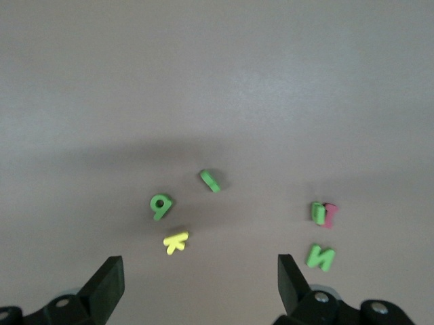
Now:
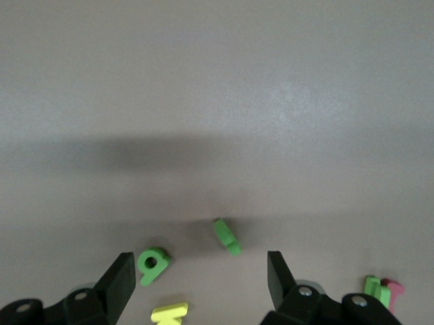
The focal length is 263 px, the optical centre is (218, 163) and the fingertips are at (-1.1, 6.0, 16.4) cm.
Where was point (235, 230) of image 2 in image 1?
[215, 177]
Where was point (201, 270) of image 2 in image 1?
[195, 207]
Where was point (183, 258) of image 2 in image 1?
[181, 200]
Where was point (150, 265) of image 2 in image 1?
[159, 205]
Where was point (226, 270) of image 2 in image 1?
[212, 206]
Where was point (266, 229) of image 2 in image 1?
[236, 175]
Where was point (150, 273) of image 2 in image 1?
[159, 211]
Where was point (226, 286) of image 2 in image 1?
[213, 218]
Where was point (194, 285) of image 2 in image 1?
[191, 219]
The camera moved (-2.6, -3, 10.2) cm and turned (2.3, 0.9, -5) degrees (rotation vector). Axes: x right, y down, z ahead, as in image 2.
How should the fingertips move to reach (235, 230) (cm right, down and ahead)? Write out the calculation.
Same point in image 1: (215, 177)
Lens distortion: small
Corrected for the turn = (215, 177) rotated by (-2.3, -0.9, 5) degrees = (209, 187)
Shift in y = 187 - 230 = -43 px
Pixels from centre = 187 - 163 = 24 px
Depth = (focal length · move down - pixels from centre · move ahead) / shift = (263 · (-3) - 24 · 10.2) / (-43) = (-789 - 244.8) / (-43) = -1033.8 / (-43) = 24.0 cm
Right of the camera = (x - centre x) · depth / focal length = (235 - 218) · 24.0 / 263 = 1.6 cm
Down from the camera = (y - centre y) · depth / focal length = (230 - 163) · 24.0 / 263 = 6.1 cm
From the fingertips = (right, down, depth) - fingertips = (1.6, 6.1, 24.0) - (-1.1, 6.0, 16.4) = (2.7, 0.1, 7.6) cm
Would the fingertips close on that exact spot? no
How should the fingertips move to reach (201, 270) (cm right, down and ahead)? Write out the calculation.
Same point in image 1: (195, 207)
Lens distortion: small
Corrected for the turn = (195, 207) rotated by (-2.3, -0.9, 5) degrees = (186, 216)
Shift in y = 216 - 270 = -54 px
Pixels from centre = 216 - 163 = 53 px
Depth = (focal length · move down - pixels from centre · move ahead) / shift = (263 · (-3) - 53 · 10.2) / (-54) = (-789 - 540.6) / (-54) = -1329.6 / (-54) = 24.6 cm
Right of the camera = (x - centre x) · depth / focal length = (201 - 218) · 24.6 / 263 = -1.6 cm
Down from the camera = (y - centre y) · depth / focal length = (270 - 163) · 24.6 / 263 = 10.0 cm
From the fingertips = (right, down, depth) - fingertips = (-1.6, 10.0, 24.6) - (-1.1, 6.0, 16.4) = (-0.5, 4.0, 8.2) cm
Would the fingertips close on that exact spot? no
